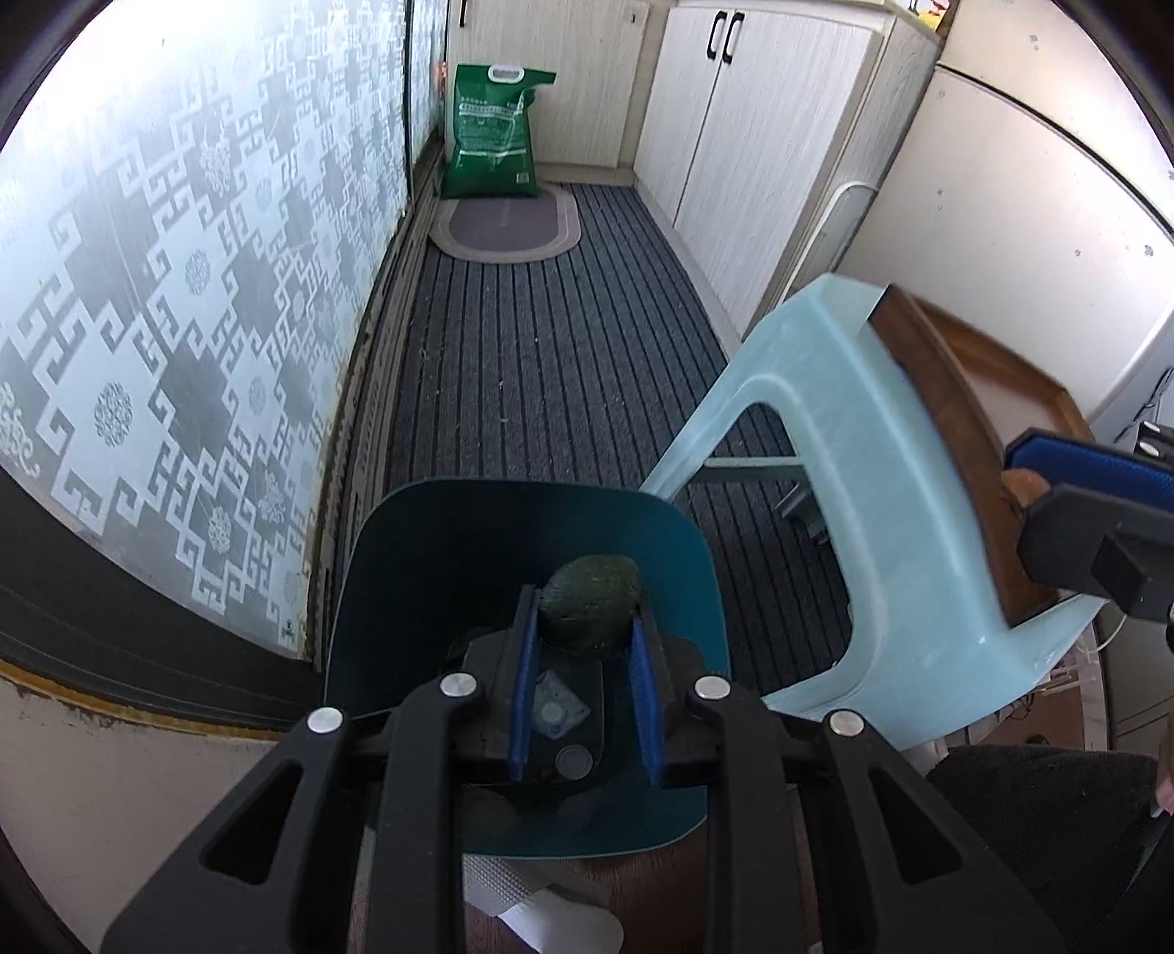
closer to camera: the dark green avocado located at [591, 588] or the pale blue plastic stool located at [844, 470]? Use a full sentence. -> Of the dark green avocado located at [591, 588] and the pale blue plastic stool located at [844, 470], nearest the camera position is the dark green avocado.
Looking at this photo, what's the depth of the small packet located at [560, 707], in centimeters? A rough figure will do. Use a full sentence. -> From the lens, the small packet located at [560, 707] is about 44 centimeters away.
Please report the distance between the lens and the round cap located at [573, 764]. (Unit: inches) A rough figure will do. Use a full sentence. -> The round cap located at [573, 764] has a depth from the camera of 16 inches.
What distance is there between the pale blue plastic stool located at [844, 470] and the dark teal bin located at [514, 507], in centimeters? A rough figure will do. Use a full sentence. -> The direct distance between the pale blue plastic stool located at [844, 470] and the dark teal bin located at [514, 507] works out to 21 centimeters.
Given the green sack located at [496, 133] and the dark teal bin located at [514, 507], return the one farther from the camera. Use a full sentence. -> Comparing the dark teal bin located at [514, 507] and the green sack located at [496, 133], the more distant object is the green sack.
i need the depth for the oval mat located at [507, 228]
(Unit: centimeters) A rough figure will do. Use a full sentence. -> Measured from the camera, the oval mat located at [507, 228] is 97 centimeters away.
